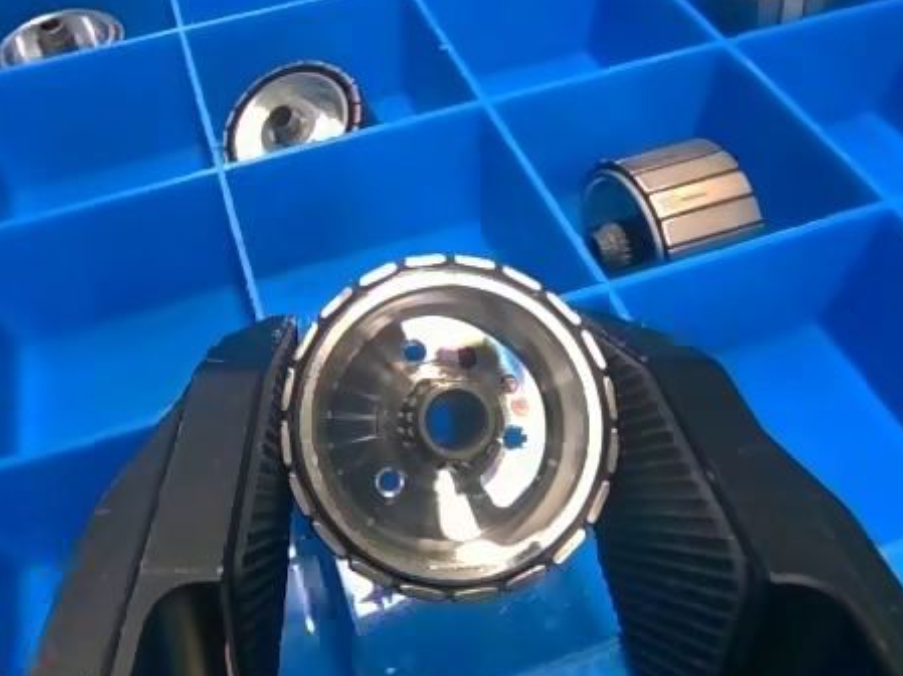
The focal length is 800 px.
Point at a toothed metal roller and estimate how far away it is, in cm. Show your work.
Position in the image: (447, 435)
Edge pixels: (450, 258), (450, 596)
Span in the image = 596 − 258 = 338 px
True span ≈ 3.5 cm
Distance from the camera = focal length × true span ÷ span in the image = 800 × 3.5 ÷ 338 = 8.3 cm
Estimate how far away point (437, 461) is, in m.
0.084
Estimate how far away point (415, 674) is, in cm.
12.2
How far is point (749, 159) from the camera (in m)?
0.169
